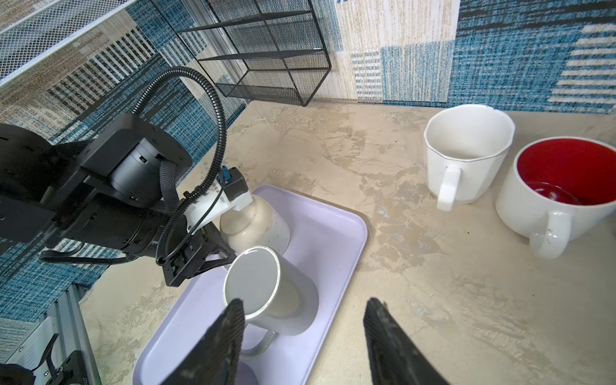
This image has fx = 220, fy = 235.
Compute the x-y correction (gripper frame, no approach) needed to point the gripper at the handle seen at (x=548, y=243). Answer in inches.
Right: 9.3 in; down: 2.0 in

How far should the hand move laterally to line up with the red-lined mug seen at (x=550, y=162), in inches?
Right: 11.5 in

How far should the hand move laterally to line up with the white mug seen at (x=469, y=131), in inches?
Right: 8.5 in

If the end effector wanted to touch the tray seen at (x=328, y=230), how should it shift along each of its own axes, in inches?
Right: 1.7 in; down: 5.3 in; forward: 9.3 in

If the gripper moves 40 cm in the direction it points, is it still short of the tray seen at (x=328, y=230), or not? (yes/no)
No

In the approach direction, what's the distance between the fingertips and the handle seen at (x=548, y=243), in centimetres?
10.0 cm

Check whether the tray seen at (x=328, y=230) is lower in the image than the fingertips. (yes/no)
No

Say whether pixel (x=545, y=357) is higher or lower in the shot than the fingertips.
Lower

